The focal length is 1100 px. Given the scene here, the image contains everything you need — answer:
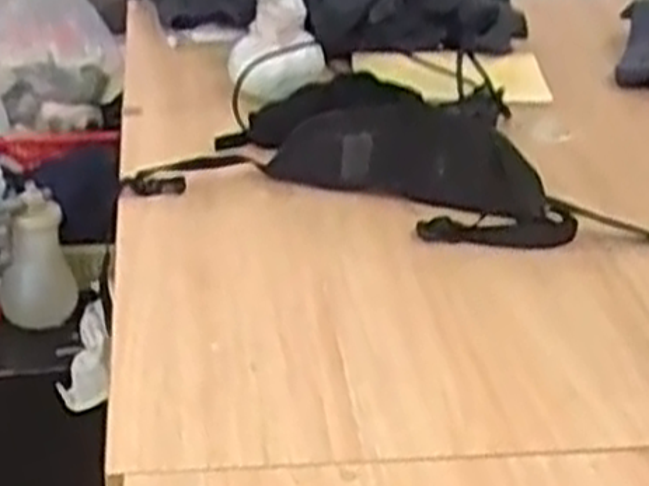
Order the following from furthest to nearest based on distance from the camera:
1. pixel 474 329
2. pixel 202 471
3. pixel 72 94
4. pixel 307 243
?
pixel 72 94, pixel 307 243, pixel 474 329, pixel 202 471

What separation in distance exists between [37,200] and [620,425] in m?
0.873

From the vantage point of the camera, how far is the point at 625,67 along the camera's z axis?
1.399 metres

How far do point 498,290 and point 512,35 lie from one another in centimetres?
57.1

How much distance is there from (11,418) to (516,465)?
0.879 m

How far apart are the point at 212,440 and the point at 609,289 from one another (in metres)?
0.395

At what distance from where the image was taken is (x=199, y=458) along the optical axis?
737 mm

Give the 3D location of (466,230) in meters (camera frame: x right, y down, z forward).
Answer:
(0.131, -0.011, 1.028)

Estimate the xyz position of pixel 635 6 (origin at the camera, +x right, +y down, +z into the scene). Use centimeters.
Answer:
(41.5, -31.5, 150.4)

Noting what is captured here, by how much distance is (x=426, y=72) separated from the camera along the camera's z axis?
1.349 m

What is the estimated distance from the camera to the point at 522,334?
89.4 centimetres

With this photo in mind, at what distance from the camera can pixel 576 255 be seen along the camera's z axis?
101.8cm

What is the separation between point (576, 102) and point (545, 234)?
1.216ft

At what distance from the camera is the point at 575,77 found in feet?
4.643

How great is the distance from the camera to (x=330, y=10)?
1292 mm

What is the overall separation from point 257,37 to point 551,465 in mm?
683

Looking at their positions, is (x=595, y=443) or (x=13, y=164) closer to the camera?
(x=595, y=443)

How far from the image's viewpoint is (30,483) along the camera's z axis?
1510 mm

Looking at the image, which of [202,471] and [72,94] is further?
[72,94]

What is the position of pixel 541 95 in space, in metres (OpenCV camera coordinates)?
(0.261, -0.176, 1.345)

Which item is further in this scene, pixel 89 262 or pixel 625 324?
pixel 89 262

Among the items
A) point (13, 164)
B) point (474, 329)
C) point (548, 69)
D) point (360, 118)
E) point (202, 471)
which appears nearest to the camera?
point (202, 471)

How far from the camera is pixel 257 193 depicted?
1105 millimetres
